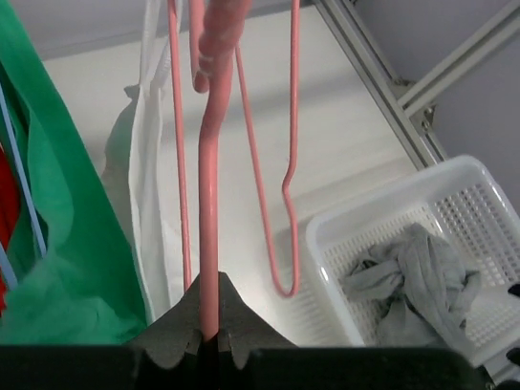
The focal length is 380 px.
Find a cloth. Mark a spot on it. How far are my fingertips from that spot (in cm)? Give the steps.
Where the fingertips would meet: at (211, 278), depth ~ 14.9 cm
Cloth: at (415, 272), depth ~ 51.0 cm
Forward = object depth - fingertip depth = 51.0 - 14.9 = 36.1 cm
Right of the fingertips ~ 27.5 cm
Down from the fingertips ~ 3.4 cm
Total distance = sqrt(forward**2 + right**2 + down**2) = sqrt(36.1**2 + 27.5**2 + 3.4**2) = 45.5 cm
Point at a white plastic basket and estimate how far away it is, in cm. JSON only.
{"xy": [453, 196], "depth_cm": 63.5}
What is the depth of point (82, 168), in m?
0.360
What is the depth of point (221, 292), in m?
0.115
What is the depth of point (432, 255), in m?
0.522
